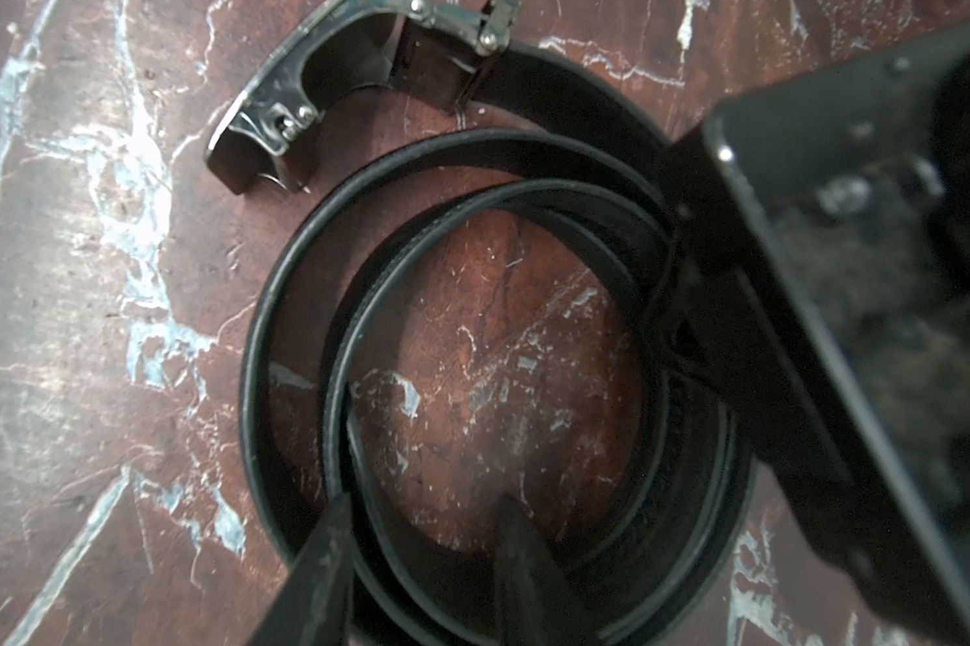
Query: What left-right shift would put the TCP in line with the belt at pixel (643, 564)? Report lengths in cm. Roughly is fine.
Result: right by 7
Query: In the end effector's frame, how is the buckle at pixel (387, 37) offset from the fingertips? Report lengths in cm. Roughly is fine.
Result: left by 1; up by 9; forward by 7
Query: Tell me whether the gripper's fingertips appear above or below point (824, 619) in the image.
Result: above
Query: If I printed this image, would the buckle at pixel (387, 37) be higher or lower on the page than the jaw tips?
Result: higher
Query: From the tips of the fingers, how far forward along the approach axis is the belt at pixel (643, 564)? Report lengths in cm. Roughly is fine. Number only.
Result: 2
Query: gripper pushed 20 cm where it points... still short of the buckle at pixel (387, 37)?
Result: no
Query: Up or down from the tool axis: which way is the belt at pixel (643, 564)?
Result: down
